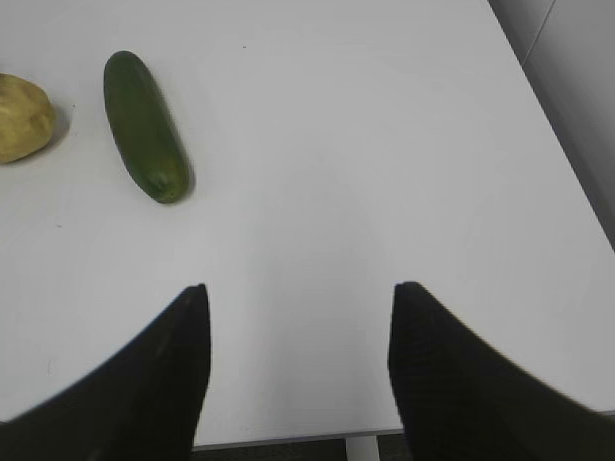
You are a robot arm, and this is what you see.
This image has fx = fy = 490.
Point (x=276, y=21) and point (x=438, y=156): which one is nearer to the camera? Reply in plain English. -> Point (x=438, y=156), I think.
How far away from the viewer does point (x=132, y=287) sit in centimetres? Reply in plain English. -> 36.6cm, roughly.
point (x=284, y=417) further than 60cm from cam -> No
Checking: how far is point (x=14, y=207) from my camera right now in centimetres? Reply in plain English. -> Point (x=14, y=207) sits about 40.0cm away.
